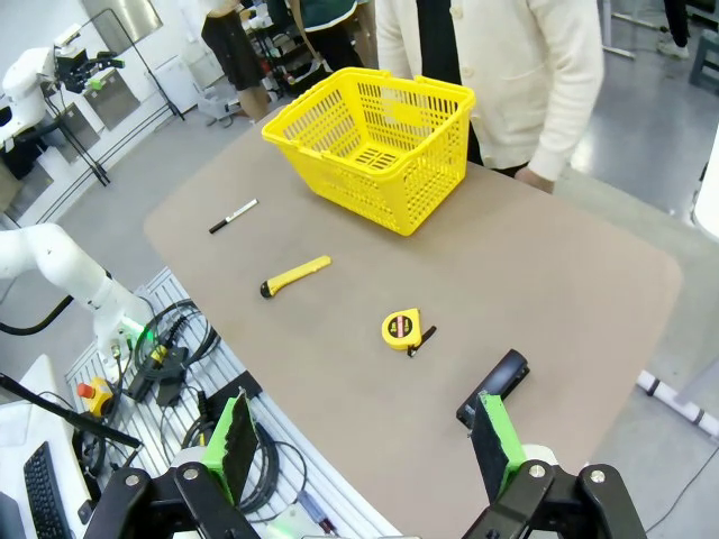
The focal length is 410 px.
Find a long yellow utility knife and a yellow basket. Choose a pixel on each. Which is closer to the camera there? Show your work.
Long yellow utility knife: pixel (271, 286), depth ≈ 74.5 cm
Yellow basket: pixel (375, 140), depth ≈ 90.4 cm
Depths: 74.5 < 90.4
Closer: long yellow utility knife
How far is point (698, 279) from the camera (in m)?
1.347
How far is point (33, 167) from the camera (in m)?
3.067
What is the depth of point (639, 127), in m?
1.936
